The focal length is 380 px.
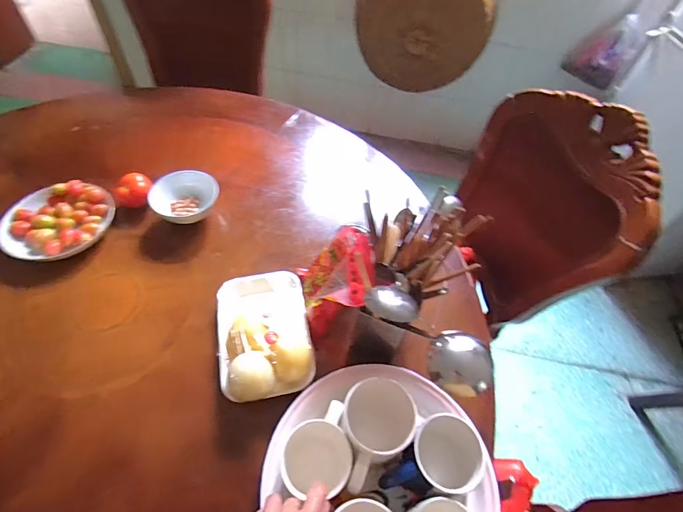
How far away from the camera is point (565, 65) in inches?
66.65

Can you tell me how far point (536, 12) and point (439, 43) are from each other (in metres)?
0.472

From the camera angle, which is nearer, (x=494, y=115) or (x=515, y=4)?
(x=494, y=115)

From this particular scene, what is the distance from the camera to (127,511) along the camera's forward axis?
486mm

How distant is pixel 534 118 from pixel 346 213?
1.513 ft

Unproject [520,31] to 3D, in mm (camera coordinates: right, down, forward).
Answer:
(789, -993, 1636)

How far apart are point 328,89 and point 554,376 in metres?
1.668

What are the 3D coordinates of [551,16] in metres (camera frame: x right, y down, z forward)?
(0.887, -1.019, 1.566)

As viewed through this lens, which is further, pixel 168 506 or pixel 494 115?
pixel 494 115

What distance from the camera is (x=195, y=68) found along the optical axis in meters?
1.215

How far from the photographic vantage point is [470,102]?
187.9 cm

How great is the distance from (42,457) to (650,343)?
6.888ft

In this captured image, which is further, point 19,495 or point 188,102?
point 188,102

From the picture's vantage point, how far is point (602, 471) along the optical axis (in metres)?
1.302

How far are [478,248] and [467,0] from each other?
968 millimetres

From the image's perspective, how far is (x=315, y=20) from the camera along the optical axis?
177.9 centimetres

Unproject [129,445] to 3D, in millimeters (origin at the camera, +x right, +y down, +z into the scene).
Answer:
(-279, 248, 520)

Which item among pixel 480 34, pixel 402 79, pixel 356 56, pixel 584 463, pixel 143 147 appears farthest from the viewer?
pixel 356 56

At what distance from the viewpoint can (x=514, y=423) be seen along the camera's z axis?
1.370 metres

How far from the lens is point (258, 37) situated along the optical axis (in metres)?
1.144

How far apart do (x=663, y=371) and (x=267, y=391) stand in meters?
1.691

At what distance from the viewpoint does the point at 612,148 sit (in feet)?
2.318

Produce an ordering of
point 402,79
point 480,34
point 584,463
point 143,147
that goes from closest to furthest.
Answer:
point 143,147 → point 584,463 → point 480,34 → point 402,79
